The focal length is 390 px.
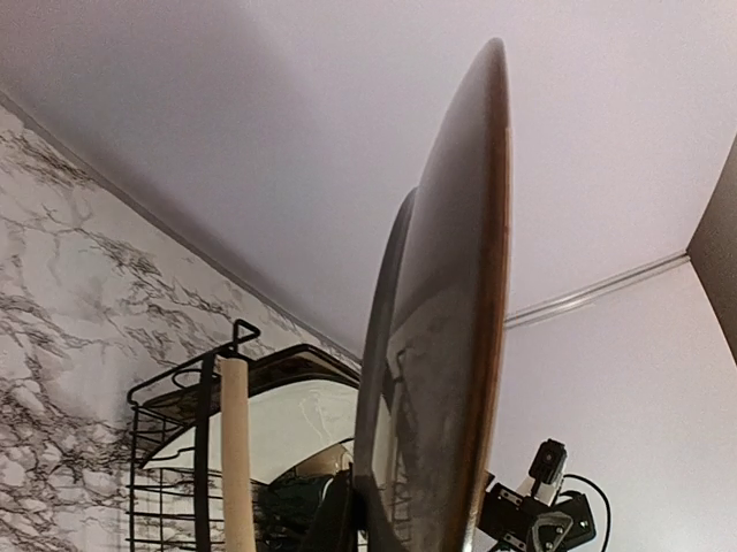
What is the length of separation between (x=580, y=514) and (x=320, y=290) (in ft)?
1.86

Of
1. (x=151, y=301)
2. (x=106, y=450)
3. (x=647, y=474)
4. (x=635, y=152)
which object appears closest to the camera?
(x=106, y=450)

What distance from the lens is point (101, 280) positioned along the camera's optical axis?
0.36 m

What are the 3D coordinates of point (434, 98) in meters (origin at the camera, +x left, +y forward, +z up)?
(-0.067, 0.407, 0.212)

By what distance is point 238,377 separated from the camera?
24.7 cm

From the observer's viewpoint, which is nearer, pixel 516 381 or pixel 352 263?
pixel 352 263

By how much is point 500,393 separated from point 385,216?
57.9 cm

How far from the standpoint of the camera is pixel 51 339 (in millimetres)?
276

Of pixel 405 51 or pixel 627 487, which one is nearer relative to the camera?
pixel 405 51

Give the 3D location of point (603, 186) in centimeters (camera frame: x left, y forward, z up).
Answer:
(-39.2, 57.6, 16.7)

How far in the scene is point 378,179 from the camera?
0.51 meters

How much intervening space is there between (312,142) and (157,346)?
12.07 inches

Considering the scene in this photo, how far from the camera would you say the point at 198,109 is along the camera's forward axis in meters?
0.36

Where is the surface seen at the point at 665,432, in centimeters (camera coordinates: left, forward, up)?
(-67.3, 68.6, -34.7)

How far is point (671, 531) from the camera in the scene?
22.54 inches

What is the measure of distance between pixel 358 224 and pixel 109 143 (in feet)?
1.20

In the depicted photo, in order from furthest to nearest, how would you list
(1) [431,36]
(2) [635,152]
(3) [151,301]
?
(2) [635,152] → (3) [151,301] → (1) [431,36]

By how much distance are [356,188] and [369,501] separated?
0.47 metres

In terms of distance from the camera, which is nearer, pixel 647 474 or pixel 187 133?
pixel 187 133

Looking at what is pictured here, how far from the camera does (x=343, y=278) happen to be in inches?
27.33

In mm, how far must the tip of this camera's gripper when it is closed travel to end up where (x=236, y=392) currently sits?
176

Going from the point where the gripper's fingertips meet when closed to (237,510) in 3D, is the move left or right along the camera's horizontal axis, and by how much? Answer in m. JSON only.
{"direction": "left", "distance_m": 0.084}

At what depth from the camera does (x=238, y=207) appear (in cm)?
50.3

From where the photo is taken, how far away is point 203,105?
1.188 feet

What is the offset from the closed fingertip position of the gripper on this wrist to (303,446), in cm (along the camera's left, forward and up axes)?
(8.6, 33.3, -13.9)

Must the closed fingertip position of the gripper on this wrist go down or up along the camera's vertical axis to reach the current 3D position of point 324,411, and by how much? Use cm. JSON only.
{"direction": "down", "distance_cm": 6.8}

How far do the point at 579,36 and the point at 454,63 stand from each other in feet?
0.52
